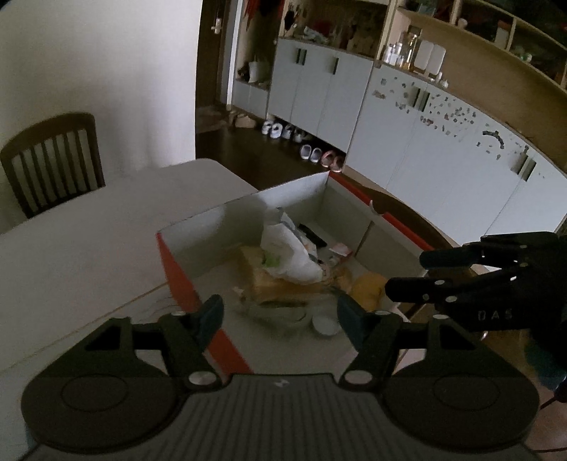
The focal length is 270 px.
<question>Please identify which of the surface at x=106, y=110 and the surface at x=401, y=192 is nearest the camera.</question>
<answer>the surface at x=106, y=110</answer>
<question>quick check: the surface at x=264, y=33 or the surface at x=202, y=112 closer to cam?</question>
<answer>the surface at x=264, y=33</answer>
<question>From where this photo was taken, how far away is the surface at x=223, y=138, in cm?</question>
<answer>230 centimetres</answer>
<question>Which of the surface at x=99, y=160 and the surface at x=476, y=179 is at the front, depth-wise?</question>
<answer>the surface at x=99, y=160</answer>
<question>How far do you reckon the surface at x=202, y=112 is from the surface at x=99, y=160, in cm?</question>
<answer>208 centimetres</answer>
